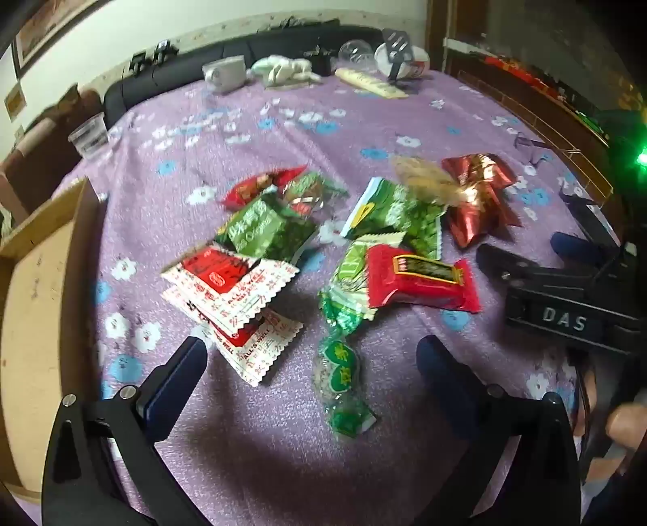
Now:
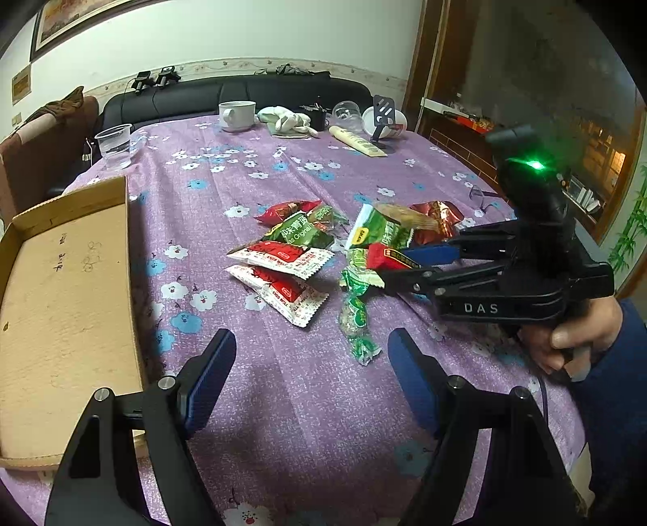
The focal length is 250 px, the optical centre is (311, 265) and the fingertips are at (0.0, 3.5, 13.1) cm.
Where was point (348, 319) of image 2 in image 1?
[322, 379]
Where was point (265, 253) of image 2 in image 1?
[194, 275]
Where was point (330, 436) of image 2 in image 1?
out of view
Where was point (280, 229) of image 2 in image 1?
[230, 225]
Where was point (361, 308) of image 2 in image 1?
[345, 361]
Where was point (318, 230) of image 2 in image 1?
[287, 220]
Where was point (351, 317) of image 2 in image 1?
[326, 378]
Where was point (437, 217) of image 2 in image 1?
[479, 178]
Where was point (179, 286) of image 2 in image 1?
[121, 319]
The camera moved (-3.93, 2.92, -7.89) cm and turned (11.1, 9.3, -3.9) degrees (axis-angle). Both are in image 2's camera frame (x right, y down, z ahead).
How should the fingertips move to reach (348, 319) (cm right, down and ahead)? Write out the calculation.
Same point in image 1: (322, 379)
Lens distortion: small
Corrected for the turn = (322, 379) rotated by (-11.1, -9.3, 3.9) degrees = (269, 445)
Shift in y = 445 - 319 = 126 px
Pixels from centre = 445 - 265 = 180 px
Depth = (focal length × move down - pixels from centre × move ahead) / shift = (250 × 2.92 - 180 × (-7.89)) / 126 = (730 - (-1420.2)) / 126 = 2150.2 / 126 = 17.1 cm
Right of the camera = (x - centre x) × depth / focal length = (348 - 311) × 17.1 / 250 = 2.5 cm
Down from the camera = (y - centre y) × depth / focal length = (319 - 265) × 17.1 / 250 = 3.7 cm
From the fingertips = (right, down, depth) - fingertips = (2.5, 3.7, 17.1) - (0.0, 3.5, 13.1) = (2.5, 0.2, 4.0) cm
If I closed now, would that point be between the fingertips? no
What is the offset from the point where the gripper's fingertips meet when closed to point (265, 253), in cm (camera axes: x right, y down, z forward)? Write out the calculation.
Same point in image 1: (194, 275)
Lens distortion: small
Corrected for the turn = (194, 275) rotated by (-11.1, -9.3, 3.9) degrees = (134, 317)
Shift in x = 134 - 265 = -131 px
Pixels from centre = 134 - 311 = -177 px
Depth = (focal length × move right - pixels from centre × move ahead) / shift = (250 × (-3.93) - (-177) × (-7.89)) / (-131) = (-982.5 - 1396.53) / (-131) = -2379.03 / (-131) = 18.2 cm
Right of the camera = (x - centre x) × depth / focal length = (265 - 311) × 18.2 / 250 = -3.3 cm
Down from the camera = (y - centre y) × depth / focal length = (253 - 265) × 18.2 / 250 = -0.9 cm
From the fingertips = (right, down, depth) - fingertips = (-3.3, -0.9, 18.2) - (0.0, 3.5, 13.1) = (-3.3, -4.4, 5.1) cm
If I closed now, would that point be between the fingertips? no
